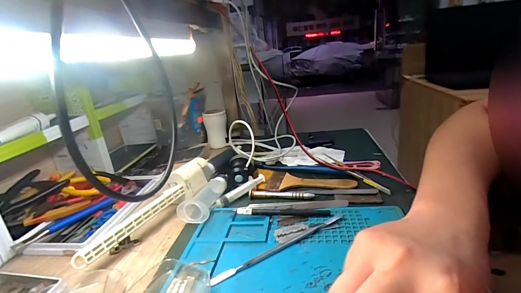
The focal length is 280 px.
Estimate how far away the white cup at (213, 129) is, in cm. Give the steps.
Opposite edges: (213, 109), (218, 148)
Actual size ≈ 9.2 cm
Size in the image = √((218 - 213)² + (148 - 109)²) = 39 px
Distance = focal length × actual size / size in the image = 280 × 9.2 / 39 = 66.1 cm
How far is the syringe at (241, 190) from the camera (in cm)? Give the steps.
Opposite edges: (212, 207), (264, 177)
Actual size ≈ 9.0 cm
Size in the image = √((264 - 212)² + (207 - 177)²) = 60 px
Distance = focal length × actual size / size in the image = 280 × 9.0 / 60 = 42.0 cm
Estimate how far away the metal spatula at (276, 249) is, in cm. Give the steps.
Opposite edges: (209, 284), (341, 214)
Actual size ≈ 16.0 cm
Size in the image = √((341 - 209)² + (284 - 214)²) = 149 px
Distance = focal length × actual size / size in the image = 280 × 16.0 / 149 = 30.1 cm
